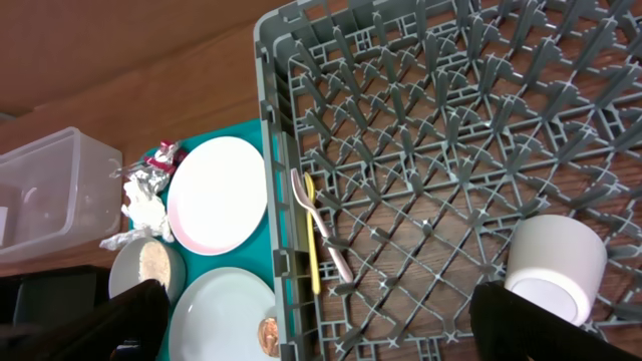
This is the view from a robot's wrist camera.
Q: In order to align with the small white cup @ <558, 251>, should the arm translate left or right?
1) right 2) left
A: 1
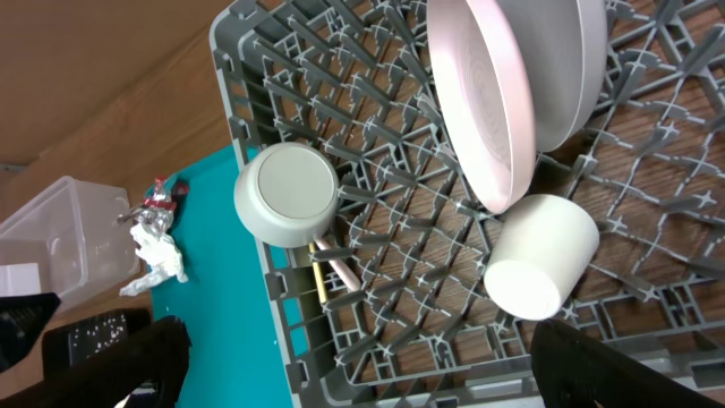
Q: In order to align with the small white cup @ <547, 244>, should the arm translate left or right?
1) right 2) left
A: 1
